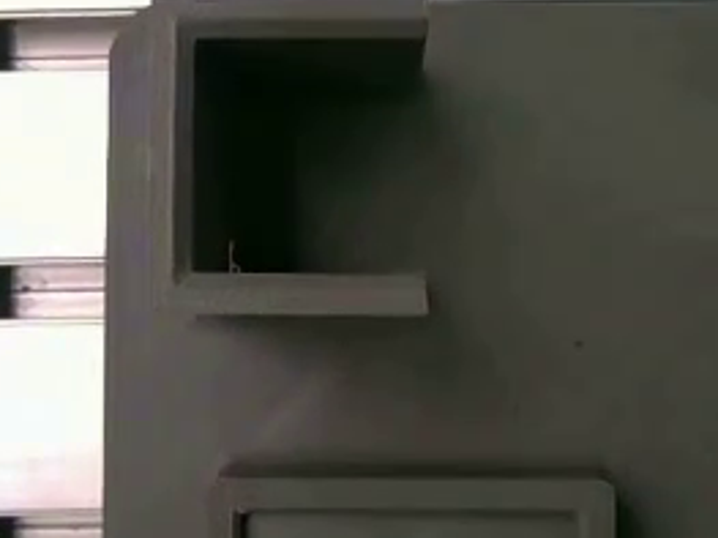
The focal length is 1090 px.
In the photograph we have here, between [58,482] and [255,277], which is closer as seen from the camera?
[255,277]

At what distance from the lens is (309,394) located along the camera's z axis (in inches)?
6.51

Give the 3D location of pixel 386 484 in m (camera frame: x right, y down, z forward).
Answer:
(0.004, 0.031, 0.157)

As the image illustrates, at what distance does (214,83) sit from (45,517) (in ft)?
0.255

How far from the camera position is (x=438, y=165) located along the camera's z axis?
166 millimetres

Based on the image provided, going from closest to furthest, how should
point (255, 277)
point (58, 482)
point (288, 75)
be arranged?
point (255, 277)
point (288, 75)
point (58, 482)

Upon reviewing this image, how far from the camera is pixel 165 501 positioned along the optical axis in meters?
0.165

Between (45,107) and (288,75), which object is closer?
(288,75)

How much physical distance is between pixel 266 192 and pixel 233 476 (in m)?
0.043

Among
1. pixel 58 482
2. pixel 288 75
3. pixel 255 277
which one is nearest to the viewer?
pixel 255 277

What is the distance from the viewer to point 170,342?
0.166 metres

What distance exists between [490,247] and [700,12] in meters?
0.049

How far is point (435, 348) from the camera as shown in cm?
16.5

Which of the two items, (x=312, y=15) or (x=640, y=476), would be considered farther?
(x=640, y=476)

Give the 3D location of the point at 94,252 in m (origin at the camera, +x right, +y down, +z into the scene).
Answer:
(-0.042, -0.003, 0.172)

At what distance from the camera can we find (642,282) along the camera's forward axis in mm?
165

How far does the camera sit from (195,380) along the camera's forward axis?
0.166 metres

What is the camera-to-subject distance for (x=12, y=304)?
0.175 meters

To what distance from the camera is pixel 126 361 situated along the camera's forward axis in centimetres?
16.6

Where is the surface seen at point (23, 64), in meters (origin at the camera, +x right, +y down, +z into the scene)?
(-0.055, -0.033, 0.176)

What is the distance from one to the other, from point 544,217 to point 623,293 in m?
0.017

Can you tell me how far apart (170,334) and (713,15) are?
0.320 feet
